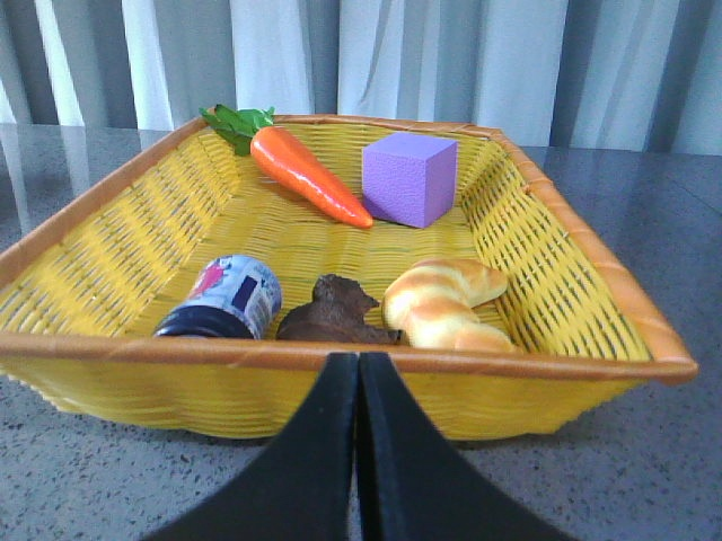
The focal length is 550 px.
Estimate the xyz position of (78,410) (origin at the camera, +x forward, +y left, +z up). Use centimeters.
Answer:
(24.6, 12.2, -6.7)

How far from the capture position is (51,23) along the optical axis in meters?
0.705

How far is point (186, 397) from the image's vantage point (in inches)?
8.76

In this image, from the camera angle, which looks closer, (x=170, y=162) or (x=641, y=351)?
(x=641, y=351)

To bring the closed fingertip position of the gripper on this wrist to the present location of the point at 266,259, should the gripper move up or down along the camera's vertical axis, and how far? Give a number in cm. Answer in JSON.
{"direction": "up", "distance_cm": 3.0}

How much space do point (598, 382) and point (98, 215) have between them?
269 millimetres

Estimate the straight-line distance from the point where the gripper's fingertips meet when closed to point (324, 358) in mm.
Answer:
79

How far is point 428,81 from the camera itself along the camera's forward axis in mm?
727

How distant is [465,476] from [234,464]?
20.4cm

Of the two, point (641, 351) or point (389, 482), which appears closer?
point (389, 482)

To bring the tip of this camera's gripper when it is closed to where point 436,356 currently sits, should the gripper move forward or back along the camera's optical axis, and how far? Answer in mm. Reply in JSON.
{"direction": "forward", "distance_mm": 79}

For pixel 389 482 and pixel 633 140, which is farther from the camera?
pixel 633 140

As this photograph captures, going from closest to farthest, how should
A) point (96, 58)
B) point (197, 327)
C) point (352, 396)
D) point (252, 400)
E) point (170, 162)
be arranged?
point (352, 396) < point (252, 400) < point (197, 327) < point (170, 162) < point (96, 58)

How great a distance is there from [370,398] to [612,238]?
445 mm

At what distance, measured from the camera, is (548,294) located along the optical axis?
1.008 ft

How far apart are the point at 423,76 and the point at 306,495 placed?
0.720 meters

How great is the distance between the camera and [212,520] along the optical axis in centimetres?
6.0

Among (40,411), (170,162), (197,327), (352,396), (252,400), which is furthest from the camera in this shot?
(170,162)

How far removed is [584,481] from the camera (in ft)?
0.808

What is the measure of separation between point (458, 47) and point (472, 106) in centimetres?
7.6

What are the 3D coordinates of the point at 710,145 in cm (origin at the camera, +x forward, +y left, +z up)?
(72.6, -45.7, 14.4)

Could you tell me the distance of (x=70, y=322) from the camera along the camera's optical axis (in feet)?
0.889

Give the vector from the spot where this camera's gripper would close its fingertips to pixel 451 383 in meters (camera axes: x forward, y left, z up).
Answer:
(0.092, -0.032, -0.015)

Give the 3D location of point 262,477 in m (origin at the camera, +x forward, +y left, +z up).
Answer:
(0.070, 0.012, -0.028)

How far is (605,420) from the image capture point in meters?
0.280

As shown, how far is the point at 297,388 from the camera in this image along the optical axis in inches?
8.36

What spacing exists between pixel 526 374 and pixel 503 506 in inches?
5.66
